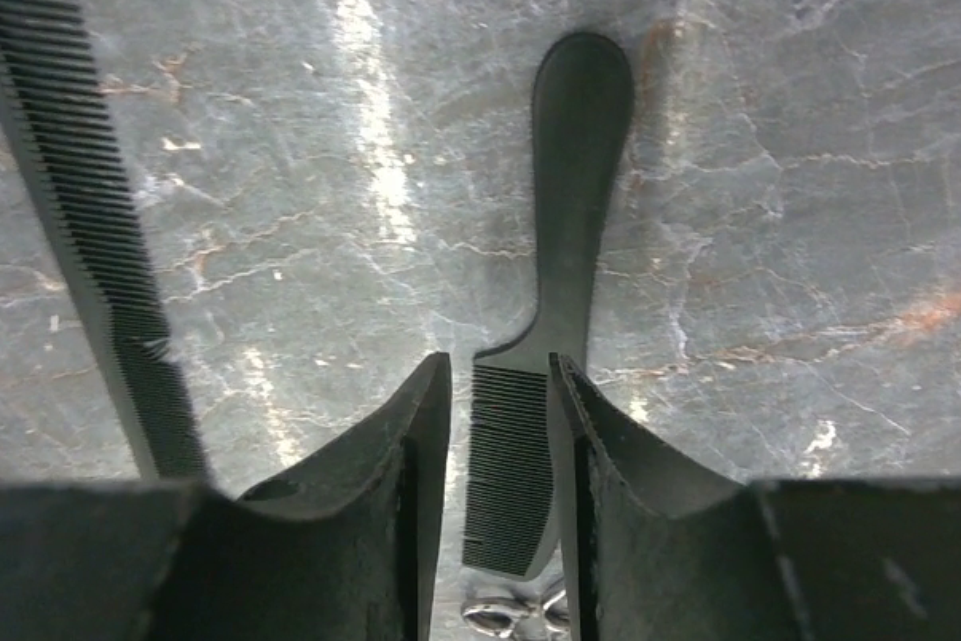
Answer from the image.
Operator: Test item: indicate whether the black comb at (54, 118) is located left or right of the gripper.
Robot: left
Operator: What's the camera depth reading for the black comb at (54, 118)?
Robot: about 0.152 meters
